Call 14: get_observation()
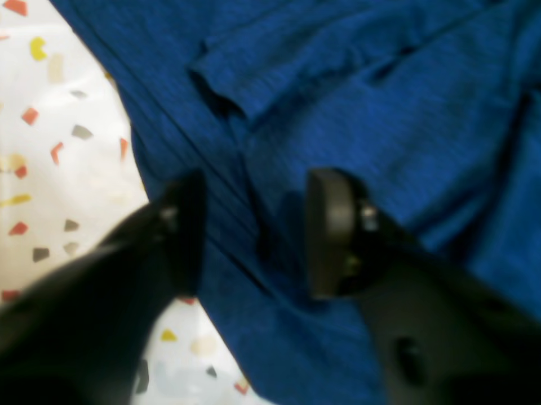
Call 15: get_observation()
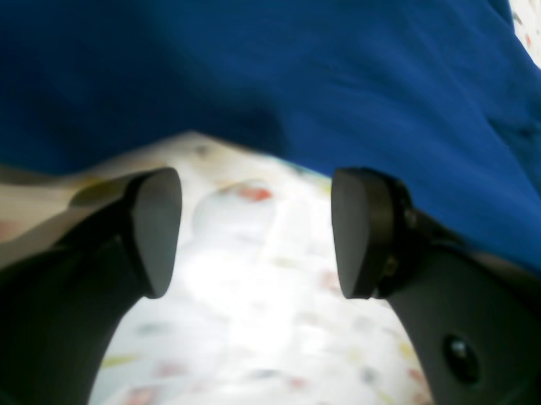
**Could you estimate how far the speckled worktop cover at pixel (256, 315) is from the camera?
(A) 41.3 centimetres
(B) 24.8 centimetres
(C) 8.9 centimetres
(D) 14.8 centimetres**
D

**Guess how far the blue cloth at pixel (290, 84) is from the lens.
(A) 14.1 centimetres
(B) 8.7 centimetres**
A

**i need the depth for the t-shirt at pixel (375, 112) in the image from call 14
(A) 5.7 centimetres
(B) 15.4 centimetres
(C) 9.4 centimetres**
B

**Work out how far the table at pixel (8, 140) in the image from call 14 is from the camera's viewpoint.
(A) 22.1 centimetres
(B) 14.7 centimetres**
B

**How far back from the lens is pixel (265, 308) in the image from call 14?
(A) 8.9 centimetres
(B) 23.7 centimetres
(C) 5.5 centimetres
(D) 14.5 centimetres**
D

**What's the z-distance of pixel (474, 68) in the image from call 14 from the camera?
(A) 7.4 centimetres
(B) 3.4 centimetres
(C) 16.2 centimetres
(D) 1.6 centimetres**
C

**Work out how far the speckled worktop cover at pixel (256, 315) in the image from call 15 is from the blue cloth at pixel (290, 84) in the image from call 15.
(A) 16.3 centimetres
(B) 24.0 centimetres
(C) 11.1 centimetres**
C

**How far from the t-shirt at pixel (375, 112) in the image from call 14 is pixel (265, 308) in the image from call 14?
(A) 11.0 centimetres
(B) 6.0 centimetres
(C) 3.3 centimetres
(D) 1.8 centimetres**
A

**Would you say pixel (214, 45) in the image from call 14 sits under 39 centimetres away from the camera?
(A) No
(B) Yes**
B

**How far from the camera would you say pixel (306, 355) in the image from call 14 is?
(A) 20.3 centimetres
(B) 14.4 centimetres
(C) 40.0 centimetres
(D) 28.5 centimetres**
B

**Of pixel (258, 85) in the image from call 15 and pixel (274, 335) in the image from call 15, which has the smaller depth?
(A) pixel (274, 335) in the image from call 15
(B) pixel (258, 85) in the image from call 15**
B

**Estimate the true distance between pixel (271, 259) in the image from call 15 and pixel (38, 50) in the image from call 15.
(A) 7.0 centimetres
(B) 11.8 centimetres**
B

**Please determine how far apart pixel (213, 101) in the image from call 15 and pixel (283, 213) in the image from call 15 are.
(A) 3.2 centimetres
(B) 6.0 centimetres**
B

